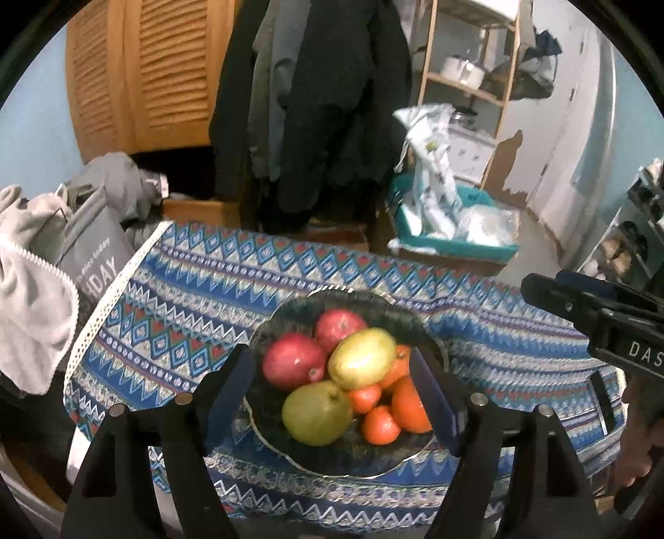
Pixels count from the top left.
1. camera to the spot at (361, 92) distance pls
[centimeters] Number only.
42.8
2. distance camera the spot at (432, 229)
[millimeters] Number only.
595
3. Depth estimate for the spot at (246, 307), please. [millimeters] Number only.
365
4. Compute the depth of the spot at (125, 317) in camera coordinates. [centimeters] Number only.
29.6
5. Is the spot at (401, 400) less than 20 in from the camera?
yes
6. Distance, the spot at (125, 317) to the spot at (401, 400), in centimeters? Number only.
39.8
